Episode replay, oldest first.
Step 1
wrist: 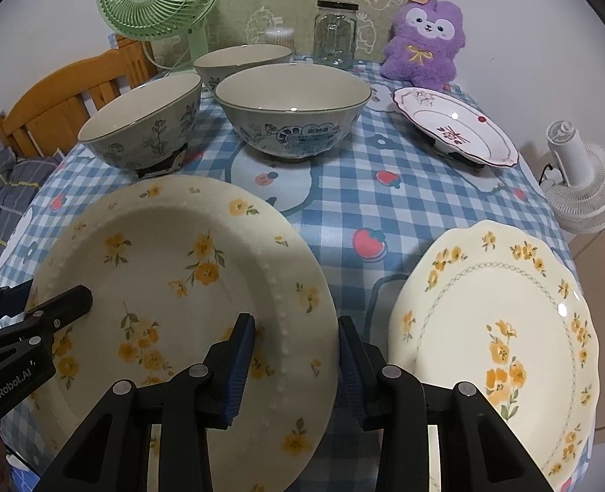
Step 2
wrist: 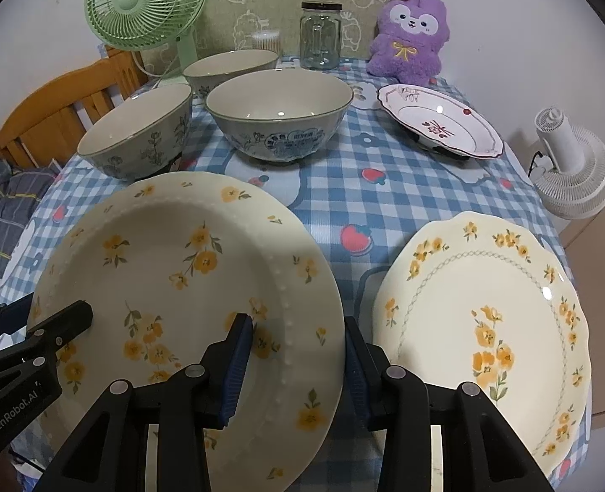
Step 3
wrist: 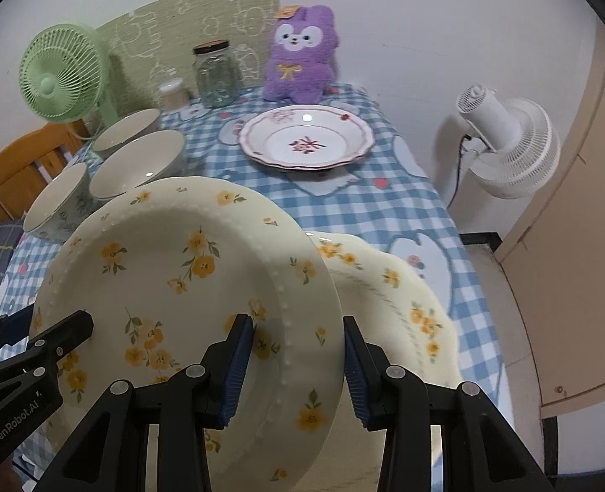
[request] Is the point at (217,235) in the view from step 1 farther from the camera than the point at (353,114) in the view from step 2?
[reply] nope
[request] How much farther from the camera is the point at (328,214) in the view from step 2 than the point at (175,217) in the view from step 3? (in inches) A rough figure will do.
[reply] 2 in
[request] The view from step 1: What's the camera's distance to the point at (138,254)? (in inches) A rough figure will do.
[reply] 6 in
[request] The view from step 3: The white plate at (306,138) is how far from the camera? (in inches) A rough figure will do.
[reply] 14 in
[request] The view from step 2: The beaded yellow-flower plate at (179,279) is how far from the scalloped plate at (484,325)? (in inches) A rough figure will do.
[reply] 8 in
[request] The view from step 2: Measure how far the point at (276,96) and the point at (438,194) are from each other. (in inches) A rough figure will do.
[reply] 7 in
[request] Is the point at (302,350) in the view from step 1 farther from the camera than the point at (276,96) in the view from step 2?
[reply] nope
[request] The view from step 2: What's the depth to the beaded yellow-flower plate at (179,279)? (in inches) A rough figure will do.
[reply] 6 in
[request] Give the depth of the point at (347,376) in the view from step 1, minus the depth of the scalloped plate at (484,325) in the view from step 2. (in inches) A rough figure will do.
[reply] -2 in
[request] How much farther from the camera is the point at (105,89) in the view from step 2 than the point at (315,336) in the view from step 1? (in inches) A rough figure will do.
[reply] 13 in
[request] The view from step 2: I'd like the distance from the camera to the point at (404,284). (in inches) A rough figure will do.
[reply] 6 in
